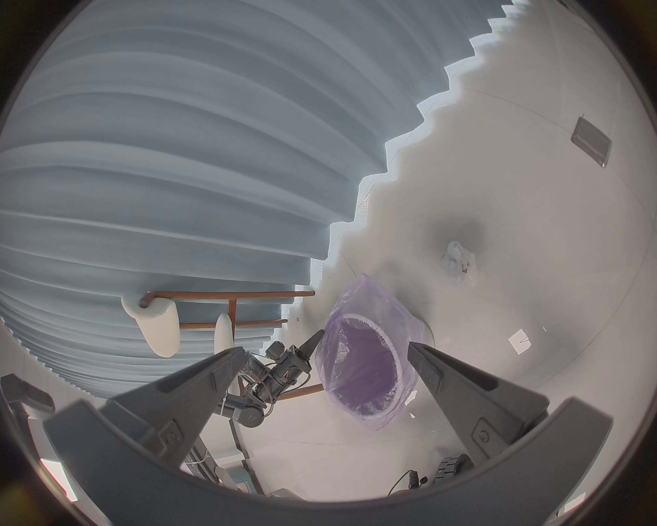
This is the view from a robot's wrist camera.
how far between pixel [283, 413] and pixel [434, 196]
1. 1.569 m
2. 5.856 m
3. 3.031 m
1
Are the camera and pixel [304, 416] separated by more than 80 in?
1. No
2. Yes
1
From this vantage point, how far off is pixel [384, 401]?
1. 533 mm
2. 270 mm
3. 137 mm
2
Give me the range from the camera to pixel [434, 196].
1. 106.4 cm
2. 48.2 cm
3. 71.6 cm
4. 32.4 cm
2
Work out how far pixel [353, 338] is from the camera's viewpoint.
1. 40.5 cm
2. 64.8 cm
1
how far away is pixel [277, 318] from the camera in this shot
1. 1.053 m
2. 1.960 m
1
